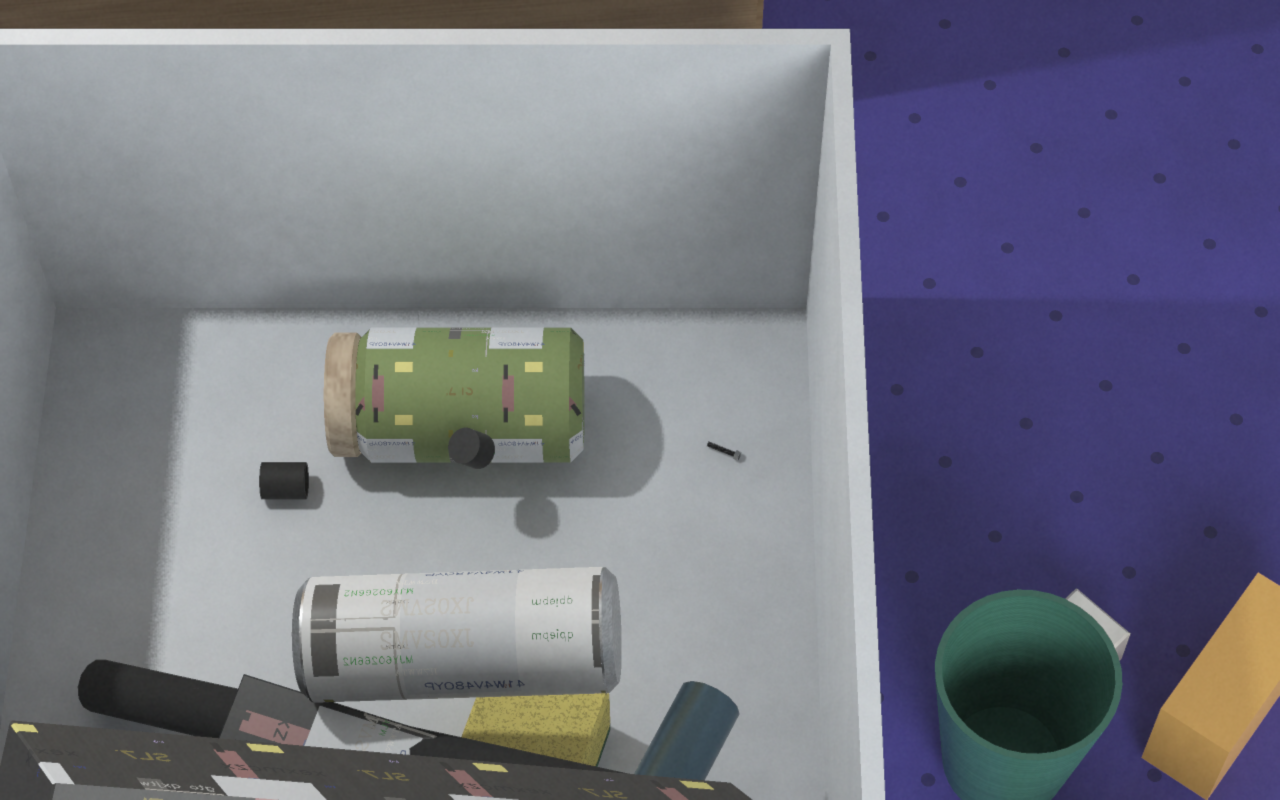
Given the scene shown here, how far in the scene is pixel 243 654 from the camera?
1285 millimetres

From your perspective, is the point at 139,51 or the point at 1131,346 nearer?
the point at 139,51

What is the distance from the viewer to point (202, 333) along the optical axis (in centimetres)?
137.6

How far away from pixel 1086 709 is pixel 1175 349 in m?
0.24

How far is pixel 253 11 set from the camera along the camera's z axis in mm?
1328

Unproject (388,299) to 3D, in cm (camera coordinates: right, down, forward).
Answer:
(-12.8, -5.1, 137.6)

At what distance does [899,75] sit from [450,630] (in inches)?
19.13

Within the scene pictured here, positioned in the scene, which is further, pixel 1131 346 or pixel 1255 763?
pixel 1131 346

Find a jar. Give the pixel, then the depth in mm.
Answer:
(454, 390), 1286 mm

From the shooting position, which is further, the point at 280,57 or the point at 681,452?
the point at 681,452

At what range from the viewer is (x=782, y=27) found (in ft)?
4.85

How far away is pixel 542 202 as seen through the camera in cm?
130.1

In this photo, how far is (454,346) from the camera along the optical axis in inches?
51.01

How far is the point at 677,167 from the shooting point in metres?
1.28

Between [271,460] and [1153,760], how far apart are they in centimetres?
44.9

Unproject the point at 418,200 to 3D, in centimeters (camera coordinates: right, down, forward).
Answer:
(-10.6, -9.6, 130.0)

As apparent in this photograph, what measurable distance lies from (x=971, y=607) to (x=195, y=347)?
1.404ft

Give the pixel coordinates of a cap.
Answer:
[471,448]

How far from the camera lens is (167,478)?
133.3 centimetres
